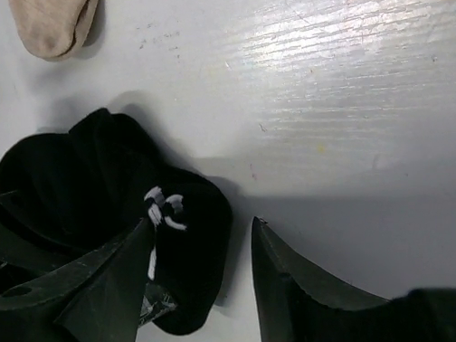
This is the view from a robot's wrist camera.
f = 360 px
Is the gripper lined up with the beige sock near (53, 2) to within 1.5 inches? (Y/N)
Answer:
N
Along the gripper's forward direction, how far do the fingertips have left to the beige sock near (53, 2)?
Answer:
about 107 millimetres
